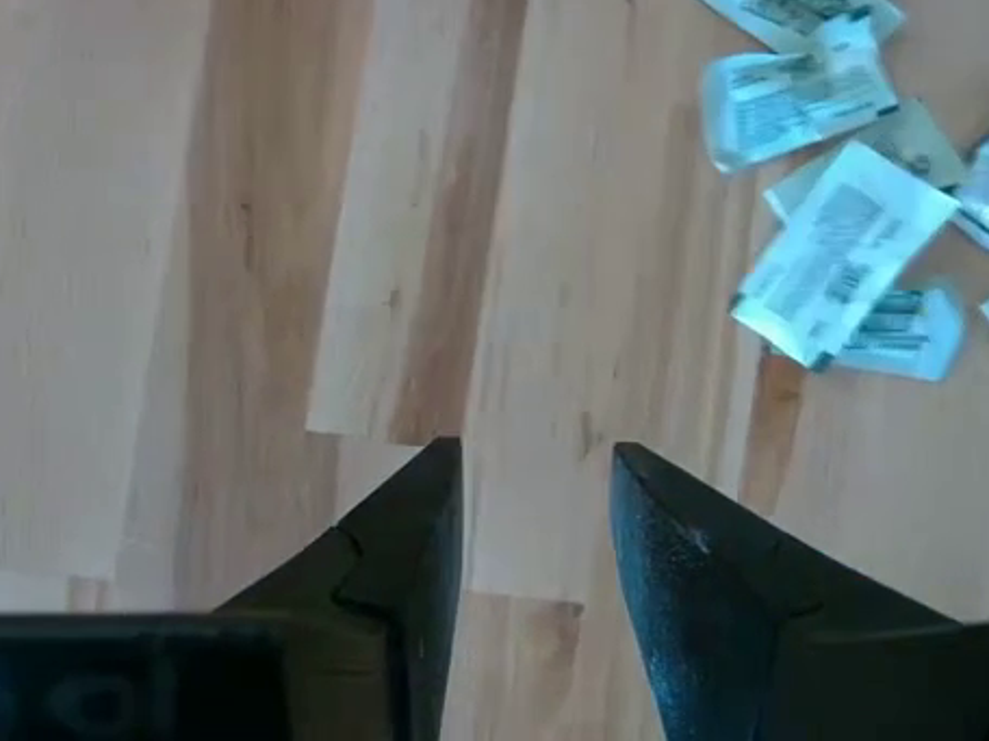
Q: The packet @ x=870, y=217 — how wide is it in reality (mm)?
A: 34 millimetres.
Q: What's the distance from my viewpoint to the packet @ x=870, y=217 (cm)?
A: 20.4 centimetres.
